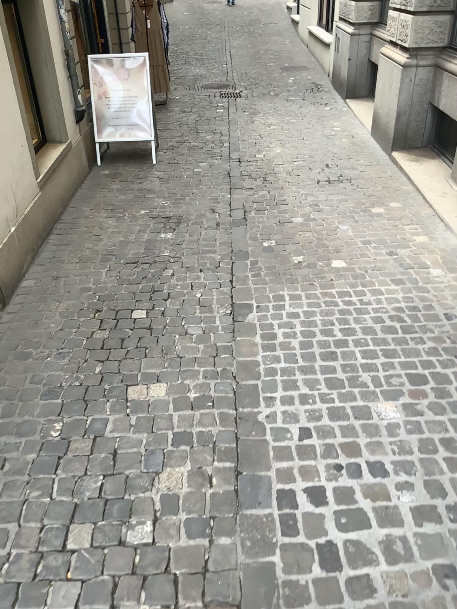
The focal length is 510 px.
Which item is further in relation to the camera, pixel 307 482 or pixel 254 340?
pixel 254 340

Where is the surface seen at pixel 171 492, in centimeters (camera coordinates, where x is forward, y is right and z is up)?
(192, -21, -74)

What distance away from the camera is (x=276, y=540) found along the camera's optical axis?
174cm

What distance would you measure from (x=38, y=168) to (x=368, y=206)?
109 inches

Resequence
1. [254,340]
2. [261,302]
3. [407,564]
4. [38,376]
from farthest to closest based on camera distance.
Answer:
[261,302] > [254,340] > [38,376] > [407,564]

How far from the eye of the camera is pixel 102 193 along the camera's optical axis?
480 centimetres

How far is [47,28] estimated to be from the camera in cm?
431

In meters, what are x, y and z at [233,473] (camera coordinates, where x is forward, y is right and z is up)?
(1.99, 0.02, -0.69)

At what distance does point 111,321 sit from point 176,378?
67 centimetres

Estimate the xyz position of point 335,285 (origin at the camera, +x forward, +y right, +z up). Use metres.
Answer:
(3.22, 0.69, 0.08)

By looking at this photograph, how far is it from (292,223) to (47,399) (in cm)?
247

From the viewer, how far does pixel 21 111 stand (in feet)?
12.4

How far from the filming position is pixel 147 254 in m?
3.69

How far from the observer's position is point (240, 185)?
4934 mm

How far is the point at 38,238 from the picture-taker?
3.84 m

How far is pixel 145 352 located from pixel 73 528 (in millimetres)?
1044

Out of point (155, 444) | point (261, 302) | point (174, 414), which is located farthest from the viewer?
point (261, 302)

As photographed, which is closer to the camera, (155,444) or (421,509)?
(421,509)

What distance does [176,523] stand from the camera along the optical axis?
1800mm

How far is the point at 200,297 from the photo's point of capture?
3156 mm

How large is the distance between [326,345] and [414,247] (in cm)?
140

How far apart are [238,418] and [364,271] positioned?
1.58 meters

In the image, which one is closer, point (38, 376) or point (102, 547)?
point (102, 547)
